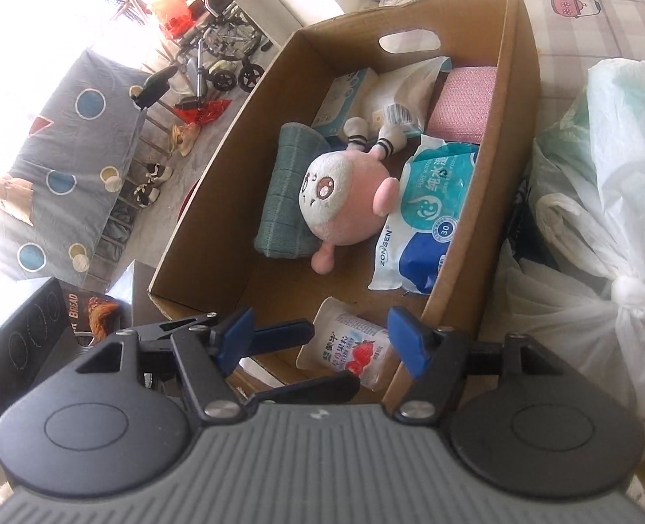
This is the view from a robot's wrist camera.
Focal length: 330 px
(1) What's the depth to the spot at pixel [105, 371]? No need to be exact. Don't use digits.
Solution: sixty-seven millimetres
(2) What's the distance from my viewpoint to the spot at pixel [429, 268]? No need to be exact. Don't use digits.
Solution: two hundred thirty-three millimetres
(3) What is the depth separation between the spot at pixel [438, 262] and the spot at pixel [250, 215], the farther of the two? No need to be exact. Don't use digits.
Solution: one hundred fifty-six millimetres
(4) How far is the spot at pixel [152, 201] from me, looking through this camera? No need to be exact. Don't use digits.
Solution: two thousand seventy-three millimetres
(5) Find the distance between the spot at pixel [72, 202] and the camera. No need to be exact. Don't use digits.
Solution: one thousand seven hundred sixty-five millimetres
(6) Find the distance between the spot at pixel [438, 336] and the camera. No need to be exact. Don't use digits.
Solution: ninety-seven millimetres
